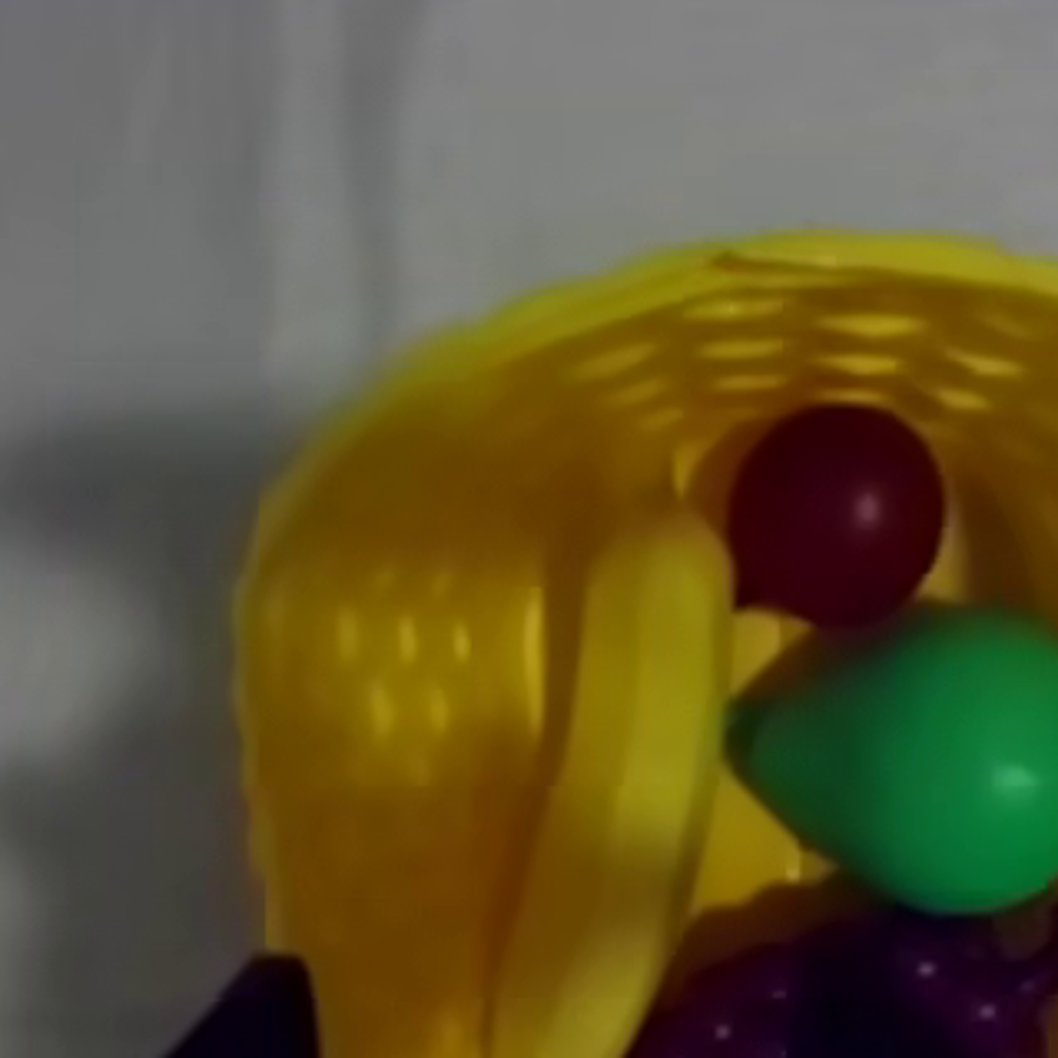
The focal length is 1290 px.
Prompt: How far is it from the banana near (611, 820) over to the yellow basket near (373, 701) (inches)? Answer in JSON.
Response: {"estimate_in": 2.2}

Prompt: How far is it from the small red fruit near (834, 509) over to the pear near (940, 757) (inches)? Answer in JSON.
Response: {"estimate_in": 2.4}

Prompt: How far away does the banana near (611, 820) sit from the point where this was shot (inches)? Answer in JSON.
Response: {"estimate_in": 10.5}

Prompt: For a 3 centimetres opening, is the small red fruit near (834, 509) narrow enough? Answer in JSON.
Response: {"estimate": false}

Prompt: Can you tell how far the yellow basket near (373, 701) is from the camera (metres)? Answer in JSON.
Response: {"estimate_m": 0.263}

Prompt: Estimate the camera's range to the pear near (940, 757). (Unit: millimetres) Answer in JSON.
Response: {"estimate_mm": 255}

